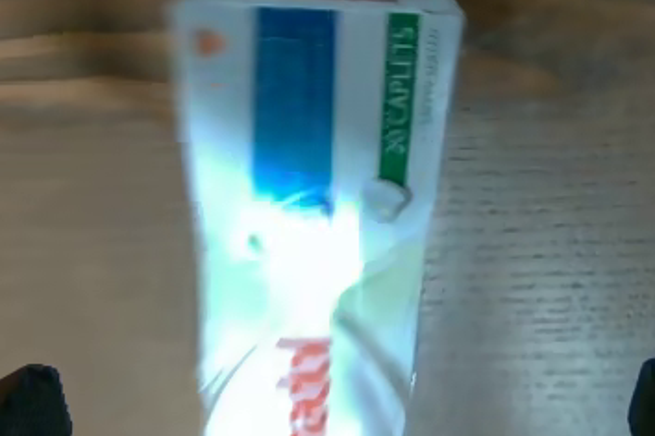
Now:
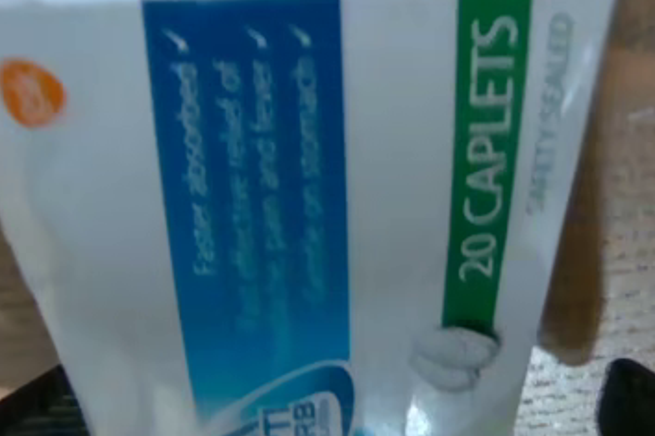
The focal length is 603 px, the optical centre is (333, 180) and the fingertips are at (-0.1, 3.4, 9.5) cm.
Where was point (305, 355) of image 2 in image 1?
[309, 182]
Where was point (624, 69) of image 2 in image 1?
[516, 76]
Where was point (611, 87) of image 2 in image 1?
[511, 87]
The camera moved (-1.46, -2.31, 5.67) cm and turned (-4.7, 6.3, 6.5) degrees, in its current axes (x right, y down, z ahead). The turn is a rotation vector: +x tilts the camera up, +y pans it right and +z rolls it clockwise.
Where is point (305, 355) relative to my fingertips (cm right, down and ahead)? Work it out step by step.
Match in image 1: (309, 182)
Lens distortion: small
Without the rotation = (309, 182) rotated by (4.7, -6.3, -6.5) degrees = (240, 139)
Disparity in y = 139 - 355 = -216 px
Pixels from centre = 139 - 180 = -41 px
Depth = (focal length * move down - pixels from centre * move ahead) / disparity = (603 * (-2.31) - (-41) * 5.67) / (-216) = (-1392.93 - (-232.47)) / (-216) = -1160.46 / (-216) = 5.4 cm
Right of the camera = (x - centre x) * depth / focal length = (305 - 333) * 5.4 / 603 = -0.3 cm
Down from the camera = (y - centre y) * depth / focal length = (355 - 180) * 5.4 / 603 = 1.6 cm
Offset = (right, down, depth) - fingertips = (-0.3, 1.6, 5.4) - (-0.1, 3.4, 9.5) = (-0.2, -1.8, -4.1) cm
Between the fingers? no
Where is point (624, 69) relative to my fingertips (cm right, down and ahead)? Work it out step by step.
Match in image 1: (516, 76)
Lens distortion: small
Without the rotation = (516, 76) rotated by (4.7, -6.3, -6.5) degrees = (433, 11)
Disparity in x = 433 - 624 = -191 px
Pixels from centre = 433 - 333 = 100 px
Depth = (focal length * move right - pixels from centre * move ahead) / disparity = (603 * (-1.46) - 100 * 5.67) / (-191) = (-880.38 - 567) / (-191) = -1447.38 / (-191) = 7.6 cm
Right of the camera = (x - centre x) * depth / focal length = (624 - 333) * 7.6 / 603 = 3.7 cm
Down from the camera = (y - centre y) * depth / focal length = (69 - 180) * 7.6 / 603 = -1.4 cm
Offset = (right, down, depth) - fingertips = (3.7, -1.4, 7.6) - (-0.1, 3.4, 9.5) = (3.8, -4.8, -1.9) cm
Between the fingers? no
